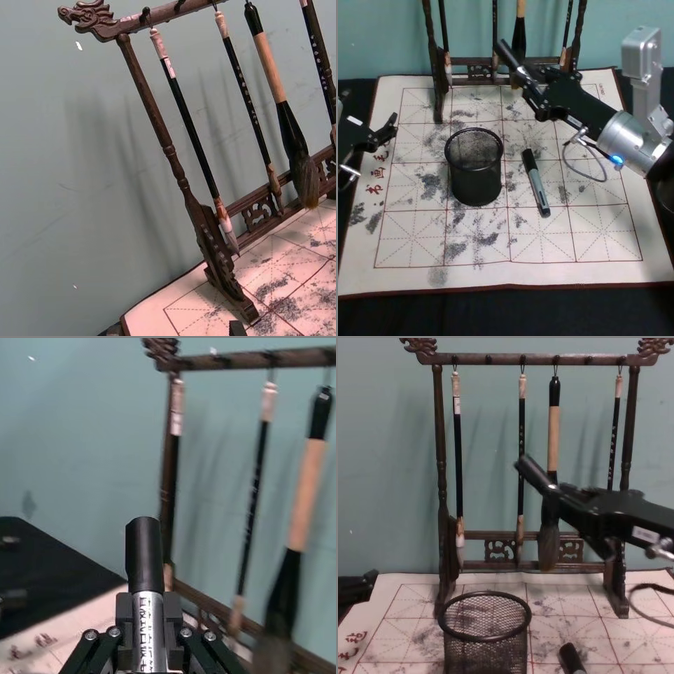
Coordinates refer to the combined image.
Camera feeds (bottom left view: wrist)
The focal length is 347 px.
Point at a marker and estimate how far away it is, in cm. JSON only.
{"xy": [144, 585], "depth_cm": 15.9}
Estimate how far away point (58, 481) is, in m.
0.716
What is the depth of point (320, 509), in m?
0.359
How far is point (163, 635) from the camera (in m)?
0.148
